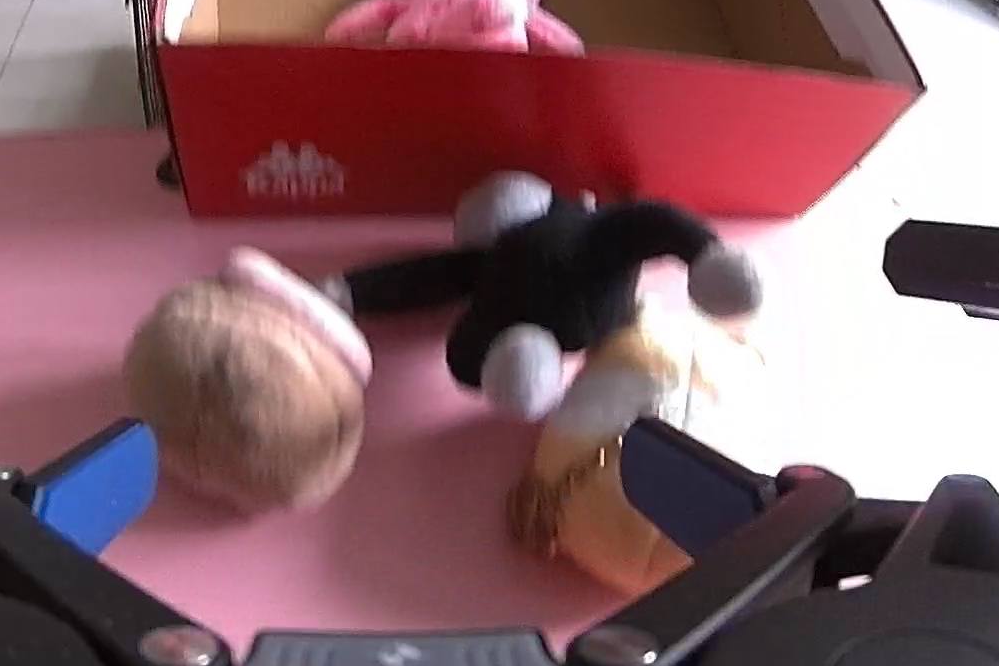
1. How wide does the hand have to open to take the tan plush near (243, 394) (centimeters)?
7.9
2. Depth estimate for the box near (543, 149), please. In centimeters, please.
29.1
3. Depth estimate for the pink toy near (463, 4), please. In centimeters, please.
33.2
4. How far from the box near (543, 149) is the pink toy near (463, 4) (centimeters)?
8.9
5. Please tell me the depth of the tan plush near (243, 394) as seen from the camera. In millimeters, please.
208
